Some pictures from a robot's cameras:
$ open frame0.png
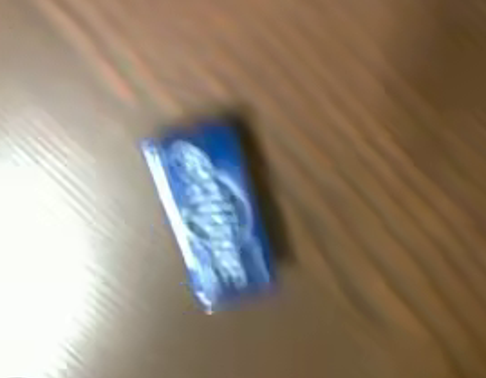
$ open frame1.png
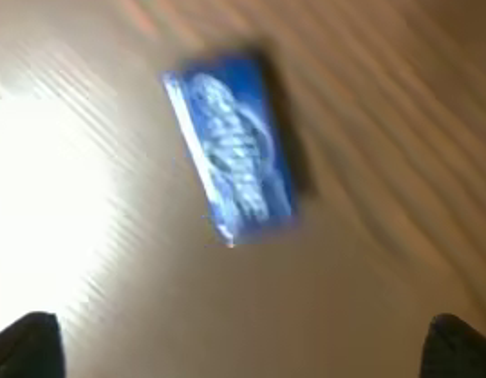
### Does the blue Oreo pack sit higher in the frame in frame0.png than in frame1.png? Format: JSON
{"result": "no"}

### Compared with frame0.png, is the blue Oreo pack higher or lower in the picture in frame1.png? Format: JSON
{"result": "higher"}

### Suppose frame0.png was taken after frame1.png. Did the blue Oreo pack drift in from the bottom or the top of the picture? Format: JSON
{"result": "the top"}

